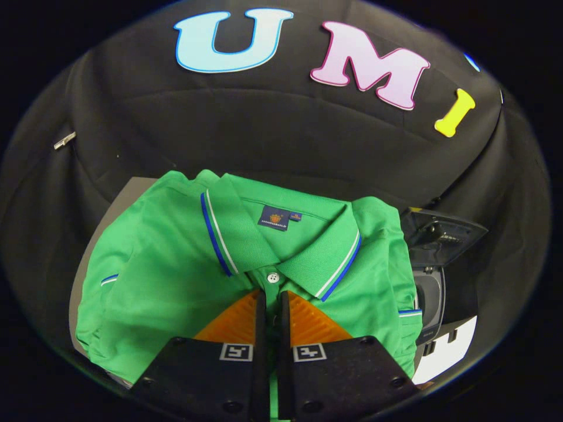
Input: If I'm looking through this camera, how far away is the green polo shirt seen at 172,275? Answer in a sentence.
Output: The green polo shirt seen at 172,275 sits about 13.5 cm away.
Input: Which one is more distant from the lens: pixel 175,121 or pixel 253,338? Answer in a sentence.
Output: The more distant is pixel 175,121.
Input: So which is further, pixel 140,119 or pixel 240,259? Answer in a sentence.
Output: It would be pixel 140,119.
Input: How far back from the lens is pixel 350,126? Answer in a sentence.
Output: Pixel 350,126 sits about 54.9 cm away.
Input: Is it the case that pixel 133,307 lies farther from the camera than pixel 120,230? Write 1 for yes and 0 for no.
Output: 0
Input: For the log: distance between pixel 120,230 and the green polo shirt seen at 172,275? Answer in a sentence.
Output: My estimate is 8.8 cm.
